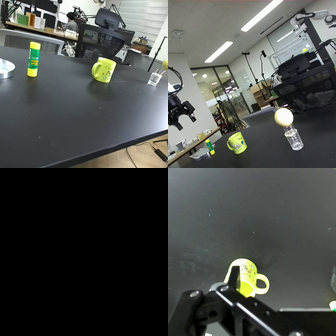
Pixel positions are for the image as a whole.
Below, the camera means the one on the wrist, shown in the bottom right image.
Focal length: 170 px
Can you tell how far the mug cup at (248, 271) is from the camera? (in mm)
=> 450
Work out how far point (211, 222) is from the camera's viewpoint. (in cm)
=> 45.1
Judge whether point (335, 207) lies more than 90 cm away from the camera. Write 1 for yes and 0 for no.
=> 0
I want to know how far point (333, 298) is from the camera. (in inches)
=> 21.3
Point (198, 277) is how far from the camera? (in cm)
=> 54.8
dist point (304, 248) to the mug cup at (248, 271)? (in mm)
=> 165
